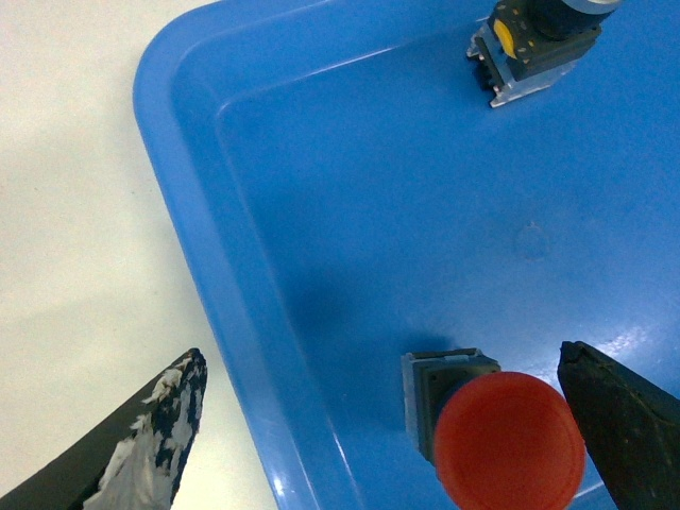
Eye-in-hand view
**closest to cam between pixel 240,237 and the red button at 510,438?
[1] pixel 240,237
[2] the red button at 510,438**
[2] the red button at 510,438

**closest to cam between pixel 635,68 and pixel 179,260?
[1] pixel 179,260
[2] pixel 635,68**
[1] pixel 179,260

**I'd like the distance from the camera to pixel 136,193.
[1] 4 inches
[2] 7 inches**
[2] 7 inches

**How far away does pixel 449,183 sit from the point where this was shot?
[1] 7 inches
[2] 5 inches
[3] 4 inches
[4] 3 inches**
[1] 7 inches

**Depth estimate for pixel 580,203, please.
[1] 11 inches
[2] 7 inches**
[2] 7 inches

**Compute the depth of pixel 630,363 in camera coordinates.
[1] 3 inches
[2] 5 inches
[3] 7 inches
[4] 11 inches**
[3] 7 inches

**How far do you reckon the red button at 510,438 is from pixel 179,260?
[1] 5 inches
[2] 12 inches**
[1] 5 inches

